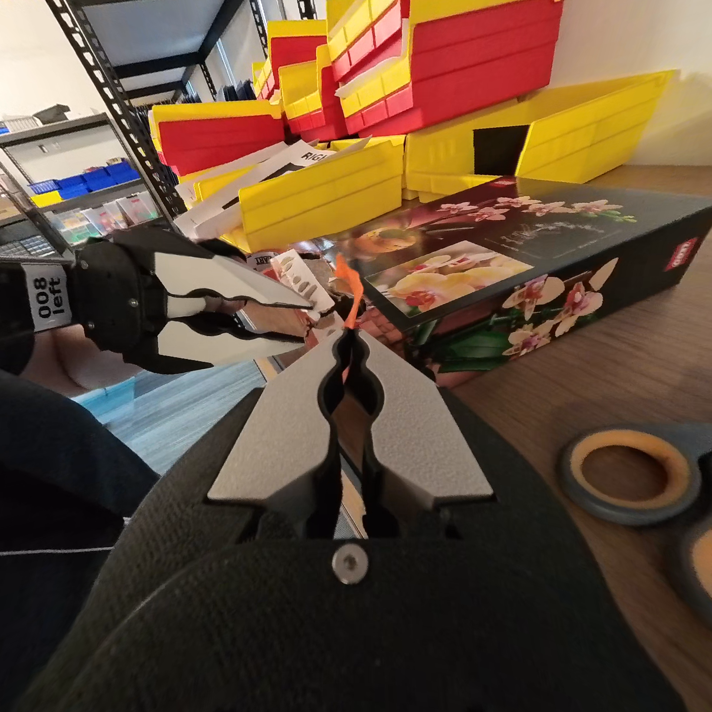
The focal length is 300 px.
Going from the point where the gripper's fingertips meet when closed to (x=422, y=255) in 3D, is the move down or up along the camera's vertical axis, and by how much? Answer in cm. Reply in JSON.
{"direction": "up", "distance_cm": 6.0}

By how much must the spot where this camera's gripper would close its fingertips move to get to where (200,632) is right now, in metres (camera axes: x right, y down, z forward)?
(-0.021, 0.053, -0.110)

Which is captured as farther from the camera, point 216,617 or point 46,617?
point 46,617

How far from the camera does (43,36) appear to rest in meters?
3.24

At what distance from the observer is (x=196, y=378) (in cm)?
227.7

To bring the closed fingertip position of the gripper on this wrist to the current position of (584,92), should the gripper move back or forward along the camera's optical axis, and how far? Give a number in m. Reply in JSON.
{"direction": "forward", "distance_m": 0.324}

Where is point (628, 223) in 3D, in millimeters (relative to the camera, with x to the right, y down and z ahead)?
(177, -87, 194)

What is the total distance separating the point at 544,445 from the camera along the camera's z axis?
156 millimetres

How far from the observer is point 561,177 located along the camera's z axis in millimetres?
396

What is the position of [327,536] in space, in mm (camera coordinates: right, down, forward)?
(-16, 98, 163)

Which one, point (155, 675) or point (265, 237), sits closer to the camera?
point (155, 675)

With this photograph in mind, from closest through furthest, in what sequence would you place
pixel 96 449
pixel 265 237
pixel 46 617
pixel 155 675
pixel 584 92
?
pixel 155 675
pixel 46 617
pixel 96 449
pixel 265 237
pixel 584 92

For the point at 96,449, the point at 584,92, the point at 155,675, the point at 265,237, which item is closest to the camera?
the point at 155,675

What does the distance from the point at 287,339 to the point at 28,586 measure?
196 millimetres

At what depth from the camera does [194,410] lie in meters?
2.01

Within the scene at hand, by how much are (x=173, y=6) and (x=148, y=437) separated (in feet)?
7.01

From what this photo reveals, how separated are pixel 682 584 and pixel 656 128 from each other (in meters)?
0.62

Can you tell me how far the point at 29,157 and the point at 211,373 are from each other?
4.07 meters

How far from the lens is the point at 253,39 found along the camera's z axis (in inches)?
52.00

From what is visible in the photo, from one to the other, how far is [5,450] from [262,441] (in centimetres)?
23.5

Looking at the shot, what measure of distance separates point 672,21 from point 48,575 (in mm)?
829

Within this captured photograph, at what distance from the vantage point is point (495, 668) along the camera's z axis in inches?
1.57

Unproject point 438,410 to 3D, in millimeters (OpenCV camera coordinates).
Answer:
(24, 16, 87)

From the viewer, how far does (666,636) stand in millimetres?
99

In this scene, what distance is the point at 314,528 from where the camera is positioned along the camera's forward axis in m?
0.16

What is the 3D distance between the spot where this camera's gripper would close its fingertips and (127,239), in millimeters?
156
